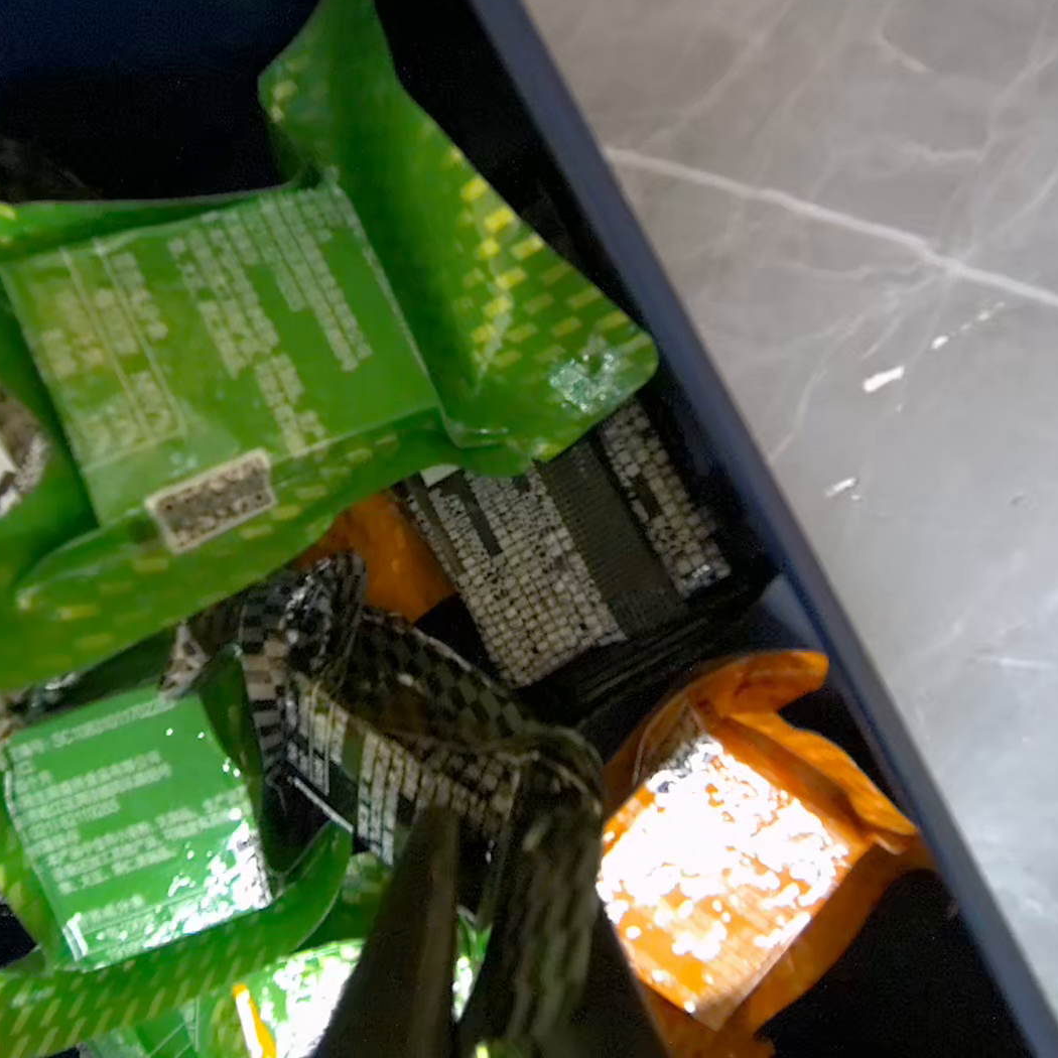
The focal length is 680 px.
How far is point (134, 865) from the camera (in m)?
0.100
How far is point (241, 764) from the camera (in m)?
0.098
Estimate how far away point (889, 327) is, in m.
0.109
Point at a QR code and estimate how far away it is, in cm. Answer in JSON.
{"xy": [213, 501], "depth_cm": 7.3}
